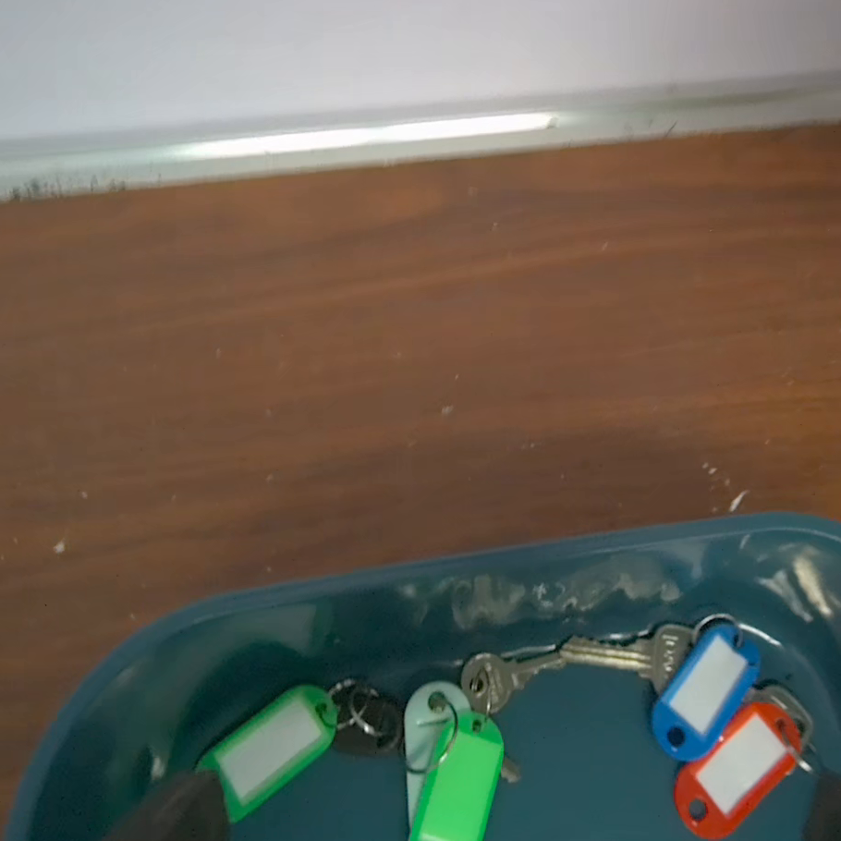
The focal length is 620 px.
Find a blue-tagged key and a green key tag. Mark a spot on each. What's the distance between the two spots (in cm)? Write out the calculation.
Blue-tagged key: pixel (707, 690), depth: about 21.1 cm
Green key tag: pixel (282, 740), depth: about 19.5 cm
Difference in the image plane: about 13.8 cm
Depth difference = 21.1 - 19.5 = 1.6 cm
Straight-line distance = sqrt(difference in the image plane^2 + depth difference^2) = sqrt(13.8^2 + 1.6^2) = 13.9 cm
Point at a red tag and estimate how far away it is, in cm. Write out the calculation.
Location: (725, 783)
Edges: (686, 822), (789, 716)
Size in pixels = sqrt((789 - 686)^2 + (822 - 716)^2) = 148 px
Real size: about 4.7 cm
Distance from the camera = focal length * real size / size in pixels = 620 * 4.7 / 148 = 19.7 cm
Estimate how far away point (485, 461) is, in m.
0.256
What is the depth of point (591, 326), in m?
0.287
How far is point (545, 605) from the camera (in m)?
0.204
